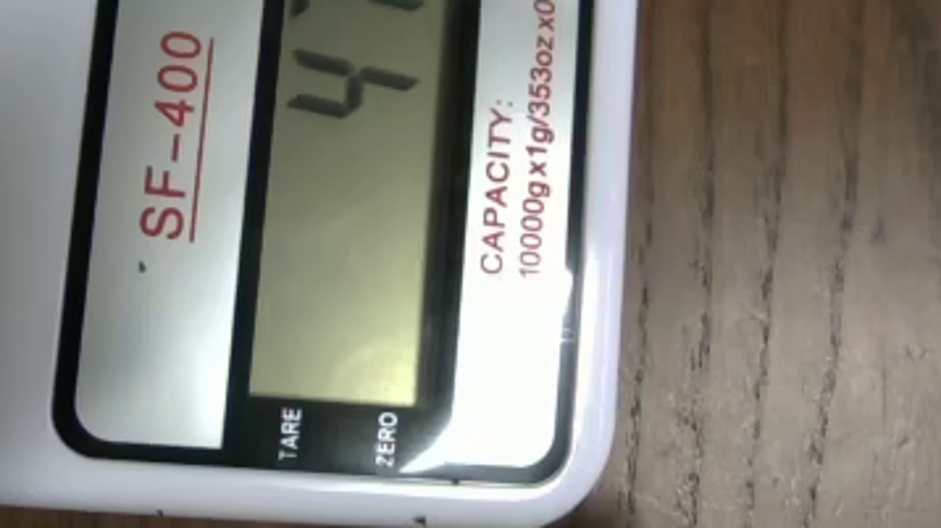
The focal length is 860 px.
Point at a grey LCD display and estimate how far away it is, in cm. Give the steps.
Position in the image: (358, 85)
Opposite edges: (272, 162), (431, 176)
Size in the image = √((431 - 272)² + (176 - 162)²) = 160 px
Physical size ≈ 1.8 cm
Distance = focal length · physical size / size in the image = 860 · 1.8 / 160 = 9.7 cm
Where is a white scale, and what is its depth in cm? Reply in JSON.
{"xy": [61, 156], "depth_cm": 9.0}
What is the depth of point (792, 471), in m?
0.12
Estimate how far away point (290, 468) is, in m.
0.09
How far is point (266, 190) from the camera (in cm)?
9.4
